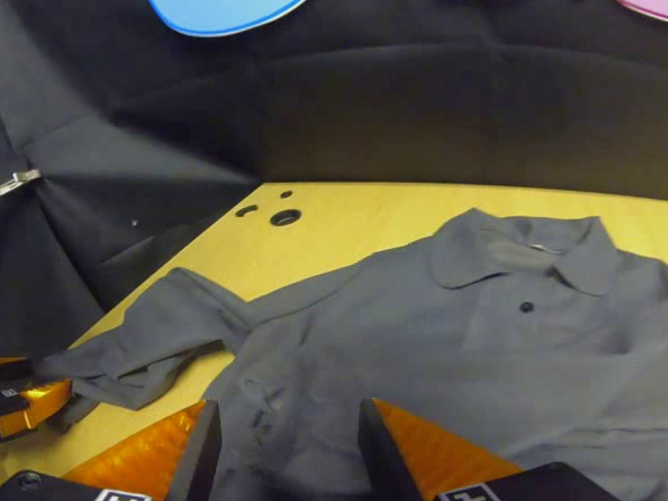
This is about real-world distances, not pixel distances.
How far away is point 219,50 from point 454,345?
1.704ft

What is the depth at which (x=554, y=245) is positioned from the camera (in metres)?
0.385

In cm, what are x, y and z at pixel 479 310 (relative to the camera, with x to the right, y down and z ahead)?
(14.6, 6.6, 33.8)

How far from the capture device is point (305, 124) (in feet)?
1.754

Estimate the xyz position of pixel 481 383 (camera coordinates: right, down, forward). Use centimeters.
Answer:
(12.1, 11.8, 25.7)

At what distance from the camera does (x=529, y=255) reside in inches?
15.04

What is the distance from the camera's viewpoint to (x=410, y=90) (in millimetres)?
436

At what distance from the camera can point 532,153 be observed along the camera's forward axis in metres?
0.456

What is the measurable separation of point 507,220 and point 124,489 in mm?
482

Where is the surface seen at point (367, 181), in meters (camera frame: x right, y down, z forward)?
(0.060, -0.135, 0.622)

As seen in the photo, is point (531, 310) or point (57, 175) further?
point (57, 175)

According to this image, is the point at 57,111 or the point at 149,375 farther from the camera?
the point at 57,111

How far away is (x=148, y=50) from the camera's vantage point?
45.1 centimetres

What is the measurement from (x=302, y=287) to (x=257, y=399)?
160 mm

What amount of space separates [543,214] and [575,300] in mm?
195

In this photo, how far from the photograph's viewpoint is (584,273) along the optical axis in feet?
1.094

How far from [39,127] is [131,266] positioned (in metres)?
0.381

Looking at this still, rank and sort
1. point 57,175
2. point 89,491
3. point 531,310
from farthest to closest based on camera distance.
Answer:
point 57,175 → point 531,310 → point 89,491

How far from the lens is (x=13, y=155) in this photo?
45.2 centimetres

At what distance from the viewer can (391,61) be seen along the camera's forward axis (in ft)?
1.328

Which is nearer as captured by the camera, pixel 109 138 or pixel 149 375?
pixel 149 375

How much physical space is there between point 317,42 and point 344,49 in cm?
3.7

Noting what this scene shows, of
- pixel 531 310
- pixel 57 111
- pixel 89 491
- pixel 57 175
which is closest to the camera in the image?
pixel 89 491
